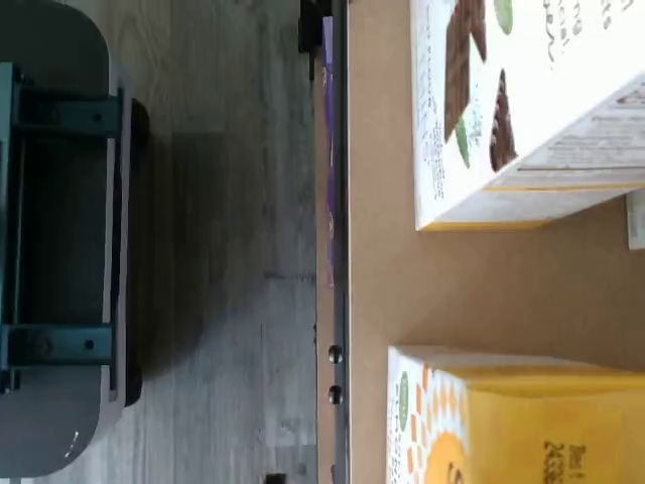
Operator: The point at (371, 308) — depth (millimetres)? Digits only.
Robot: 267
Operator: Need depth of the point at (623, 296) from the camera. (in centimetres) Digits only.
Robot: 27.3
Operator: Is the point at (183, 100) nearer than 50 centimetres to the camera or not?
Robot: No
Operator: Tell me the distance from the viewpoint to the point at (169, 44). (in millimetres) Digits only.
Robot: 1052
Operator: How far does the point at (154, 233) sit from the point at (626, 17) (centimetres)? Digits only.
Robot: 98.3
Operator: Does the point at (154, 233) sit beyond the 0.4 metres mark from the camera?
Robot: Yes
